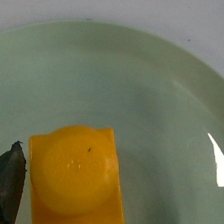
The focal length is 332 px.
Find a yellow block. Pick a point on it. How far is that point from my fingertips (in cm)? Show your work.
Where the fingertips would meet: at (158, 166), depth ≈ 10.0 cm
Yellow block: at (76, 205), depth ≈ 9.2 cm
Ahead = object depth - fingertip depth = 9.2 - 10.0 = -0.8 cm
Right of the fingertips ≈ -2.3 cm
Down from the fingertips ≈ 0.9 cm
Straight-line distance = √(ahead² + right² + down²) = √((-0.8)² + (-2.3)² + 0.9²) = 2.6 cm
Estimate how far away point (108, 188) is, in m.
0.095
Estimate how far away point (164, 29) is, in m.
0.194
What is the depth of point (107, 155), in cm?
9.7
